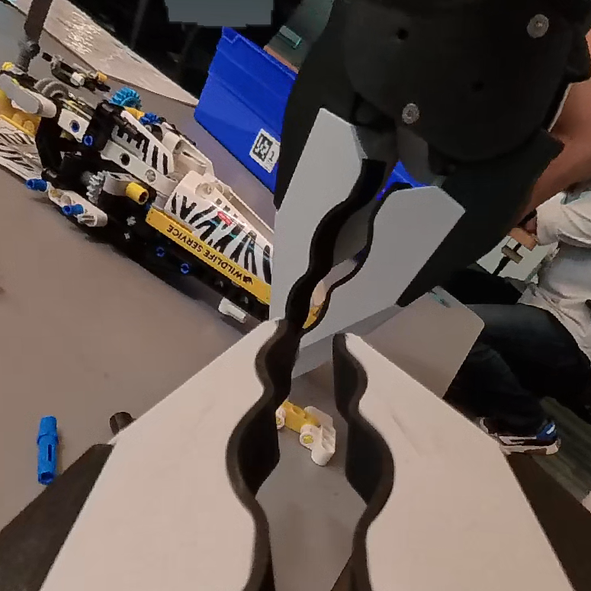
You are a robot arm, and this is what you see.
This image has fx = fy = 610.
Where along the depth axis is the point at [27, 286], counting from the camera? 9.9 inches
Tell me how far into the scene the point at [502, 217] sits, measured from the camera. 7.8 inches
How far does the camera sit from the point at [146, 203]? 12.5 inches
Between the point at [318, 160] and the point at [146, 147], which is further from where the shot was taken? The point at [146, 147]
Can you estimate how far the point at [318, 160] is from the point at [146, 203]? 4.7 inches
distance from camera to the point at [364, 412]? 4.0 inches
